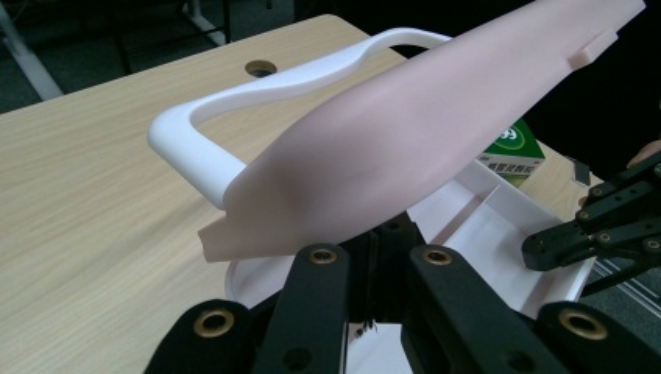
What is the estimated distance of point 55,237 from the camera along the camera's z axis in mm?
311

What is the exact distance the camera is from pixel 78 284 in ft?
0.95

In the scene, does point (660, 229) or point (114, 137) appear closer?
point (660, 229)

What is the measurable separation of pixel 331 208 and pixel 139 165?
367 millimetres

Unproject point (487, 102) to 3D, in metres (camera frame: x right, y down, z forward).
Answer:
(0.040, -0.021, 0.084)

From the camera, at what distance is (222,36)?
167.9cm

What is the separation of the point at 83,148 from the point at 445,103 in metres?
0.43

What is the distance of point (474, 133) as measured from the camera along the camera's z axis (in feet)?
0.27

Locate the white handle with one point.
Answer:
[258, 100]

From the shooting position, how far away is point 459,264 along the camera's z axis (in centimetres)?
7.1

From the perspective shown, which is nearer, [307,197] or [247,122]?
[307,197]

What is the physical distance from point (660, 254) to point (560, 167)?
32.9cm

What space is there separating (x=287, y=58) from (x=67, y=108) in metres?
0.32

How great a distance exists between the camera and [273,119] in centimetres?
46.1

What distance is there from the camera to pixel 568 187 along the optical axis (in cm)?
47.1

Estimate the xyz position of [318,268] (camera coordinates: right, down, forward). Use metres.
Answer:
(-0.002, 0.017, 0.070)

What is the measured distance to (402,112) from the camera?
0.252 feet
